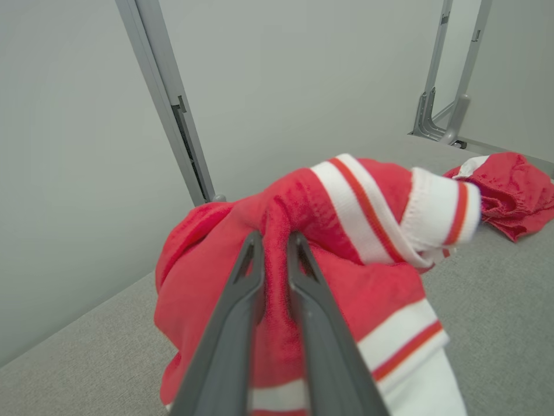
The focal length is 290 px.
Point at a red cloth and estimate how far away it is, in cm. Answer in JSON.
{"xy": [524, 200], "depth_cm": 37.3}
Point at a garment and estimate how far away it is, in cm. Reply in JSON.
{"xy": [382, 216], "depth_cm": 9.8}
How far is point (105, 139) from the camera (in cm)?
50.6
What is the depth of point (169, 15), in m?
0.490
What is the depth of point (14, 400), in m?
0.295
